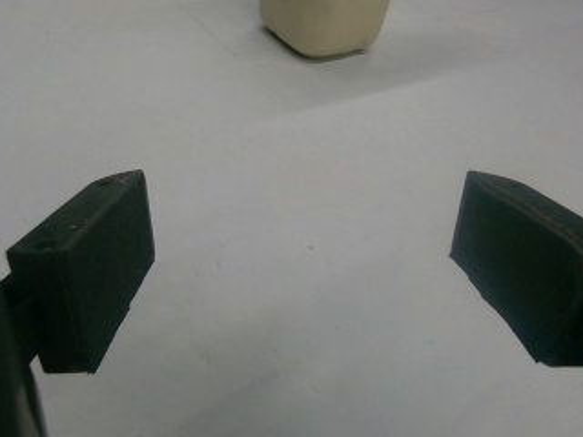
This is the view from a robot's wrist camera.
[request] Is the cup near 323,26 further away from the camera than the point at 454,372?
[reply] Yes
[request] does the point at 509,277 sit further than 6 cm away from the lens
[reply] Yes
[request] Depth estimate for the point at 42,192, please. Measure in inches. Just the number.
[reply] 7.0
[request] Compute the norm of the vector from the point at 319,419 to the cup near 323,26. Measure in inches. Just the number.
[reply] 9.8
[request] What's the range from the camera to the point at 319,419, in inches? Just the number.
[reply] 5.2
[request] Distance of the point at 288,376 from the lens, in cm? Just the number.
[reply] 14.1
